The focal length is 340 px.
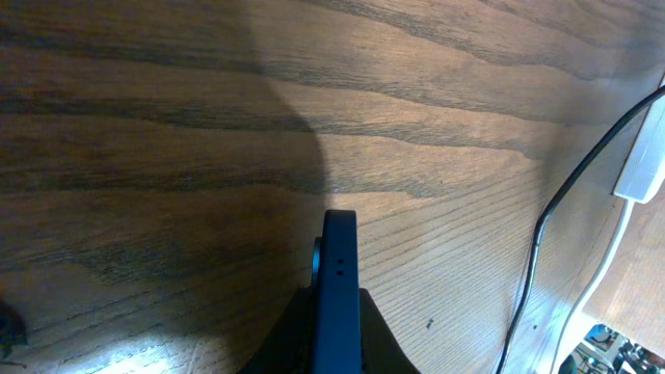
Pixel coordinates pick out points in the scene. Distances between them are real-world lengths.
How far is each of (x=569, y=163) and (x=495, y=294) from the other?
10.0 cm

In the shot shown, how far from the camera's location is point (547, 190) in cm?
21.2

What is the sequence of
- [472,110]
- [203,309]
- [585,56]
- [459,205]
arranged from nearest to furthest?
[203,309], [472,110], [459,205], [585,56]

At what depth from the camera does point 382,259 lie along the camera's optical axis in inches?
4.93

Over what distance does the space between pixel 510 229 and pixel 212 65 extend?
188 mm

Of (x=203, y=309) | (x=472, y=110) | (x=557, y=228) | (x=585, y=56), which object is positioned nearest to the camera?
(x=203, y=309)

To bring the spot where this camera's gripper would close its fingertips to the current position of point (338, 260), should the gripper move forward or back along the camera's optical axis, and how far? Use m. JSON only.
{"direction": "back", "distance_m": 0.024}

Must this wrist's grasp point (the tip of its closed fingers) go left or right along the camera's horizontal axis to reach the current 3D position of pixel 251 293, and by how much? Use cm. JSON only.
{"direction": "left", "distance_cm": 2.2}

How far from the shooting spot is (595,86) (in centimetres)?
19.8

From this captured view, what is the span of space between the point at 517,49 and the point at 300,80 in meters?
0.10

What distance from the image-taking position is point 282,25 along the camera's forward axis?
0.07m

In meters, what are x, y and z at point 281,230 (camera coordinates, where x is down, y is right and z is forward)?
(0.011, -0.014, 0.090)

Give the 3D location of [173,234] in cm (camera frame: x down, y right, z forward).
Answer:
(1.0, -3.5, 7.2)

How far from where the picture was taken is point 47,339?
0.06 m

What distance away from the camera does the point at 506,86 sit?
0.14 m

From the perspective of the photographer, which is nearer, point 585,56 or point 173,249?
point 173,249

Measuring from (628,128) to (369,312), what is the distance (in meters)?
0.32

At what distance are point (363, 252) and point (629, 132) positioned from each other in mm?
304

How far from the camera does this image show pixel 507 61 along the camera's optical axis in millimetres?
129

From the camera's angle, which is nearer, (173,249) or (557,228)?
(173,249)

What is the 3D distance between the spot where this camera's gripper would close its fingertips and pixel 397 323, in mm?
69

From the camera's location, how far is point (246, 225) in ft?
0.27

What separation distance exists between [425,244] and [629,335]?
0.86m

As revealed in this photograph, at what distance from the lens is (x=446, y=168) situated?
130 millimetres

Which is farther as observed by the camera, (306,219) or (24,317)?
(306,219)

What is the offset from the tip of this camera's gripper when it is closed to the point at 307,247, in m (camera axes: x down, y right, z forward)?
(-0.016, -0.007, 0.004)

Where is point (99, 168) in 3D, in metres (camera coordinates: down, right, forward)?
(-0.003, -0.042, 0.060)
